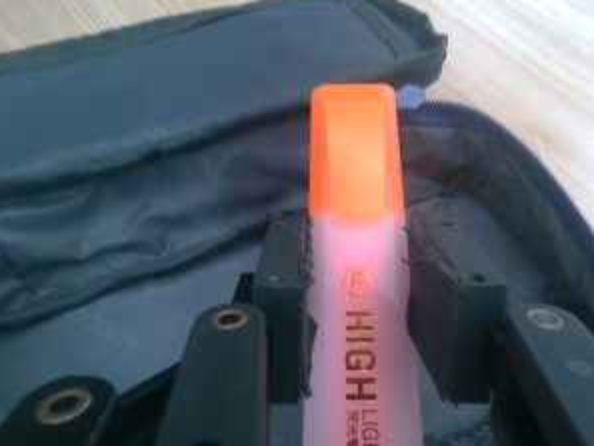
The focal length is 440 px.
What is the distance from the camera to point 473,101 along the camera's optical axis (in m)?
0.21

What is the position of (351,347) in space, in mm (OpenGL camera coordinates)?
(11, -25, -86)

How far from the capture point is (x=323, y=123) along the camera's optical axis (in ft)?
0.36

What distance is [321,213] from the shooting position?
0.10 metres

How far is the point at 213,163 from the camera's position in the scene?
0.537ft

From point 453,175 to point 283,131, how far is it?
2.92 inches

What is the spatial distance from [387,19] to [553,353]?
0.18 metres

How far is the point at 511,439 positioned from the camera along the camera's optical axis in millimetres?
63

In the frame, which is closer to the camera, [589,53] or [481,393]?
[481,393]

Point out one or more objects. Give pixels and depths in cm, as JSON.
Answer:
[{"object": "open pouch", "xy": [149, 225], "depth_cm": 16.5}, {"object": "highlighter", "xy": [359, 285], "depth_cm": 9.1}]

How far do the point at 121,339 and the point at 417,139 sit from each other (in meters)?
0.13

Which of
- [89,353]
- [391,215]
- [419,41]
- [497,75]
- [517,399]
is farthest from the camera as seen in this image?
[497,75]

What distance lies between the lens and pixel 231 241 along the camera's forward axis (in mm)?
167

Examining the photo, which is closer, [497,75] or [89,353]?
[89,353]

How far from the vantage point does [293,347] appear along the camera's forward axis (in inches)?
2.97

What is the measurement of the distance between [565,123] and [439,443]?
168 millimetres

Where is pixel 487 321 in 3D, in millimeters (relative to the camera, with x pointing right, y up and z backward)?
(32, -16, -70)

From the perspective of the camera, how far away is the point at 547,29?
0.24 metres
